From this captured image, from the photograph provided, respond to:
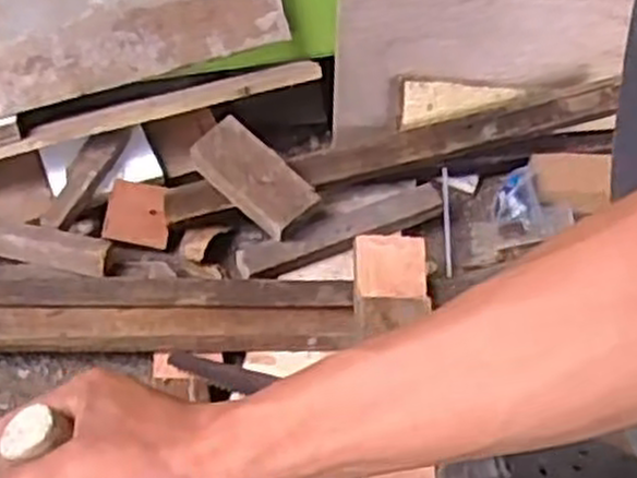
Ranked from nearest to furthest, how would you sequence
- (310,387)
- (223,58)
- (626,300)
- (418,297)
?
1. (626,300)
2. (310,387)
3. (418,297)
4. (223,58)

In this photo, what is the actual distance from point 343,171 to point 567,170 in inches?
9.24

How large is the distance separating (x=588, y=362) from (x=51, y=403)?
235mm

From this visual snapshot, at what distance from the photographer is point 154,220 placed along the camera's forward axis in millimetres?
808

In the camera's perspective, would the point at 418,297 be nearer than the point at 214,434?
No

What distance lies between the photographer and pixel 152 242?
806 millimetres

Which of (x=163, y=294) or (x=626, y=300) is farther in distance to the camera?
(x=163, y=294)

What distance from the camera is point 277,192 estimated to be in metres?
0.771

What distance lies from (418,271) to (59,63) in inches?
15.06

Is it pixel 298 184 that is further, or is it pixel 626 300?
pixel 298 184

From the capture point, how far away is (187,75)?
84.7 centimetres

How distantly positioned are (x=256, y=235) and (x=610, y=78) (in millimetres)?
412

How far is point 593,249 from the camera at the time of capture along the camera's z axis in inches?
13.19

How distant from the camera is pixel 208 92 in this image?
837mm

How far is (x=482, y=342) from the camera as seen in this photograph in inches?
13.49

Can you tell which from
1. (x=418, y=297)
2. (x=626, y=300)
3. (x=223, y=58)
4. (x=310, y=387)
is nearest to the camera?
(x=626, y=300)

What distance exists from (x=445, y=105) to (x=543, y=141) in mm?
115

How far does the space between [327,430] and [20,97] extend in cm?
56.1

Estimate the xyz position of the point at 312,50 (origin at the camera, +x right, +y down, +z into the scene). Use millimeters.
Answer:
(-6, -193, 882)

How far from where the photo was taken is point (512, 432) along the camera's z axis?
0.349 metres

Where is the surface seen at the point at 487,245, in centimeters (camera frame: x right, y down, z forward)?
(16.6, 0.6, 84.8)

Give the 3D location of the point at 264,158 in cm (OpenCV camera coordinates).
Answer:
(-4.9, -7.3, 78.1)

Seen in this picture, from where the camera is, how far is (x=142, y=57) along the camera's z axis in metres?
0.810
